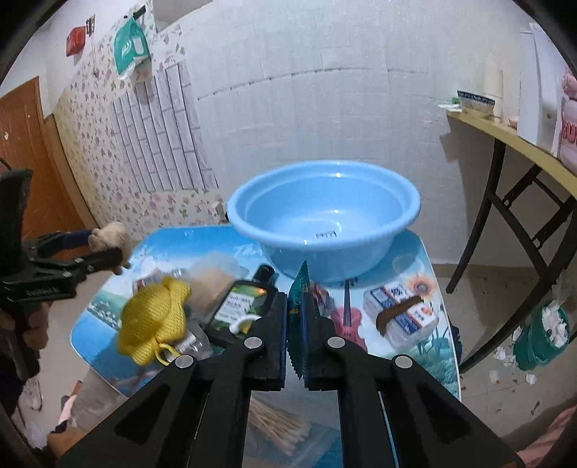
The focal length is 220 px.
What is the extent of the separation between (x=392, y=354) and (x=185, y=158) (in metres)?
1.002

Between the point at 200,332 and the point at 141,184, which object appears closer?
the point at 200,332

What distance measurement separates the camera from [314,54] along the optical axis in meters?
0.487

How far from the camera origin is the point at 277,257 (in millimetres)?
269

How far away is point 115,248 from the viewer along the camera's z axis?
0.520 ft

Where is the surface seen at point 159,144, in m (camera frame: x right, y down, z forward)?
(-0.614, -0.465, 0.833)

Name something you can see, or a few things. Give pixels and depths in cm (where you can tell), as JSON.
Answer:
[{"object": "yellow knitted pouch", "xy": [151, 316], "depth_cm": 17.8}, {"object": "green sachet", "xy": [299, 288]}, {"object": "blue basin", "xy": [325, 215], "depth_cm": 39.1}]

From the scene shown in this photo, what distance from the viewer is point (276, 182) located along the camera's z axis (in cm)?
37.2

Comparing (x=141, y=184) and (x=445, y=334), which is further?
(x=141, y=184)

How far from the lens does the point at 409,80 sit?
0.458m

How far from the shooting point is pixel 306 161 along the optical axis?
739mm

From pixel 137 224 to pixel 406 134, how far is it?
5.306 ft

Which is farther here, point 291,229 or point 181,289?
point 291,229

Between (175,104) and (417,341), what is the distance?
3.381 feet

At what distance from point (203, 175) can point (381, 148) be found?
0.726 meters

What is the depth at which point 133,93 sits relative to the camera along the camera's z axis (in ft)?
2.182

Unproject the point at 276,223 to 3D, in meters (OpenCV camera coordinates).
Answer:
(-0.023, -0.034, 0.373)

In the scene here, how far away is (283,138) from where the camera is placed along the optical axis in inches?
27.77
